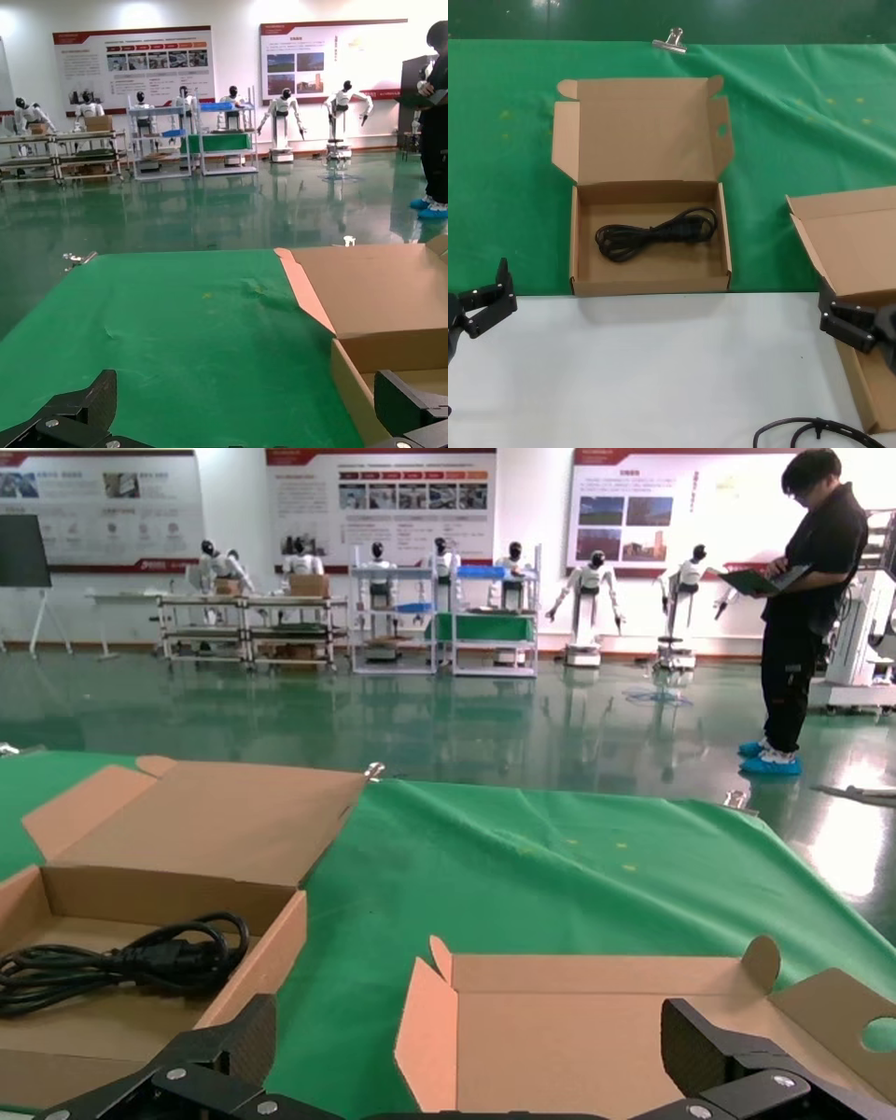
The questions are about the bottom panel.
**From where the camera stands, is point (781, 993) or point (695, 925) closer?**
Point (781, 993).

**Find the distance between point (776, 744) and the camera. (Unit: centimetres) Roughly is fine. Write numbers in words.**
Three hundred one centimetres.

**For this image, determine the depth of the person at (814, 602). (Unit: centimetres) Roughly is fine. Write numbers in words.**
Two hundred fifty-two centimetres.

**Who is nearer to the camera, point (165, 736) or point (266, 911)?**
Point (266, 911).

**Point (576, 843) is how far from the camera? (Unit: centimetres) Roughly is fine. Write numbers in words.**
Sixty-seven centimetres.

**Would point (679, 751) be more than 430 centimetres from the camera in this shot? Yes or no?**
No.

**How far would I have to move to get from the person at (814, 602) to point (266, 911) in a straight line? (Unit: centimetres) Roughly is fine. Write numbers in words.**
Two hundred ninety-two centimetres.

